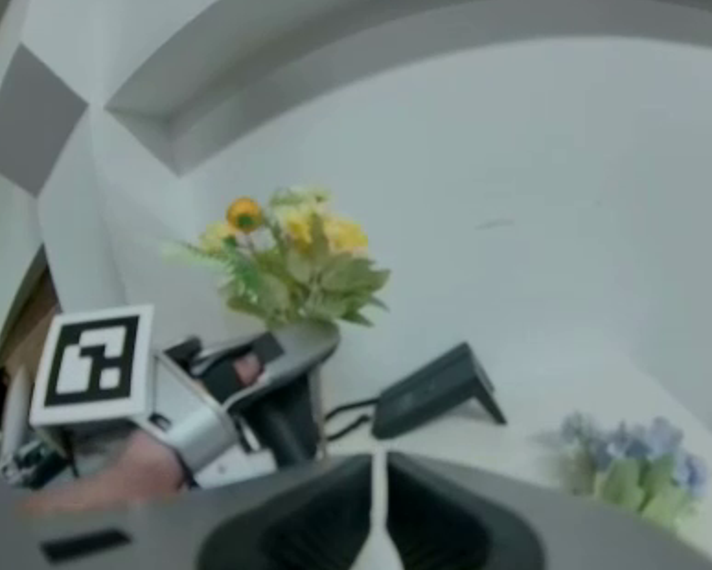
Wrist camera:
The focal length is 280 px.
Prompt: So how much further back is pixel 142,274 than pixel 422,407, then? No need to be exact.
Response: Around 0.08 metres

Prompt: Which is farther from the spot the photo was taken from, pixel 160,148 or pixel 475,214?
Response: Pixel 160,148

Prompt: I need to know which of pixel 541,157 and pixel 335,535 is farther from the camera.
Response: Pixel 541,157

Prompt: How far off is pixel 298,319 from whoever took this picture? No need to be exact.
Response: Around 0.22 metres

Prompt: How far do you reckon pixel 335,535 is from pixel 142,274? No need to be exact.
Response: Around 0.54 metres

